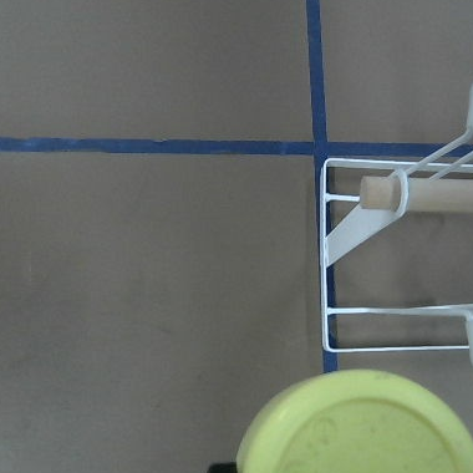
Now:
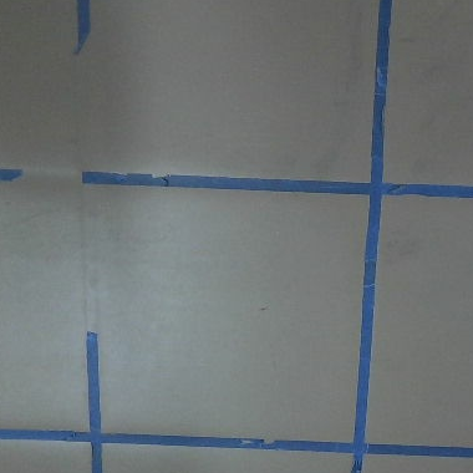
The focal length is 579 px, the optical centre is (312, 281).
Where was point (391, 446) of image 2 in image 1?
out of view
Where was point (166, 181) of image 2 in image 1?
out of view
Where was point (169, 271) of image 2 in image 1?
out of view
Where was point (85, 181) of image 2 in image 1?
out of view
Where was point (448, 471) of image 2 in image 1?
out of view
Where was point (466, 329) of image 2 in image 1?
out of view
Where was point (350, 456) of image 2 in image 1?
out of view
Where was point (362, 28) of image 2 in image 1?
out of view
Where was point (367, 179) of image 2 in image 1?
out of view
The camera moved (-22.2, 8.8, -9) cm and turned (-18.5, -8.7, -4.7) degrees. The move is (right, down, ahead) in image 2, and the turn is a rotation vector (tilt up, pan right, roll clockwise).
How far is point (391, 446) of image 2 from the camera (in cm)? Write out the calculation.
In image 1: out of view, so can't triangulate
Depth by eye ≈ 54.0 cm
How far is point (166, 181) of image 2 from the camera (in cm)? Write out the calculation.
In image 1: out of view, so can't triangulate
Depth by eye ≈ 49.1 cm
